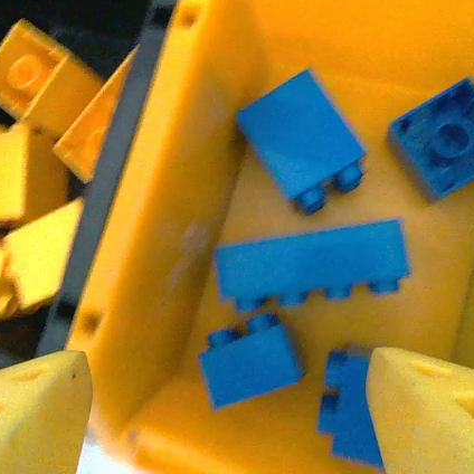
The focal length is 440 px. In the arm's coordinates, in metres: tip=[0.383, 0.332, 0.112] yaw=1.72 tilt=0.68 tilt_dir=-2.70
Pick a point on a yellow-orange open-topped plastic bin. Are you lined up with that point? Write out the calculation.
Yellow-orange open-topped plastic bin: at (204, 72)
Where the gripper would land, going straight down: (268, 341)
Gap right in the image ≈ -0.012 m
Gap up in the image ≈ 0.082 m
Image right, in the arm's axes = (cos(yaw), sin(yaw)) = (cos(1.72), sin(1.72)) = (-0.149, 0.989)
Image up, in the arm's axes = (-sin(yaw), cos(yaw)) = (-0.989, -0.149)
Move = gap right × image right + gap up × image up = -0.012 × (-0.149, 0.989) + 0.082 × (-0.989, -0.149) = (-0.079, -0.024) m
Goal = tip + move = (0.383, 0.332) + (-0.079, -0.024) = (0.304, 0.308) m
Distance to move = √((-0.079)² + (-0.024)²) = 0.083 m
Lined up (within 0.02 m)? 0.083 ≥ 0.02, so no
